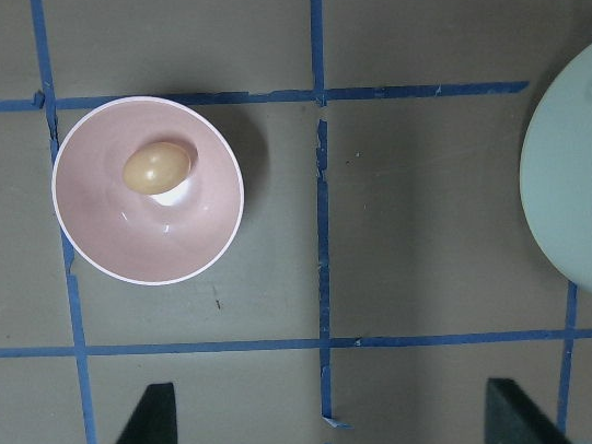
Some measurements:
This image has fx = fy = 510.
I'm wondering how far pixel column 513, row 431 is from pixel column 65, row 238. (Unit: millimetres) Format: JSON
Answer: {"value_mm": 437}
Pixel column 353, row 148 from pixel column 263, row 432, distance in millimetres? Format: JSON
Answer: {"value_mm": 301}
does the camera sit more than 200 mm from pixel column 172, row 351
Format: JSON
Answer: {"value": true}
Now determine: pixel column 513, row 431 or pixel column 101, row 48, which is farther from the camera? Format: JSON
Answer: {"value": "pixel column 101, row 48"}
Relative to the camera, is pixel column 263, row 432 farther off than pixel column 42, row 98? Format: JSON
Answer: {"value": true}
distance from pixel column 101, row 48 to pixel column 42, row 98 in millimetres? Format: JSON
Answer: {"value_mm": 69}
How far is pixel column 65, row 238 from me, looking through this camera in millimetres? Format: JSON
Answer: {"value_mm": 471}
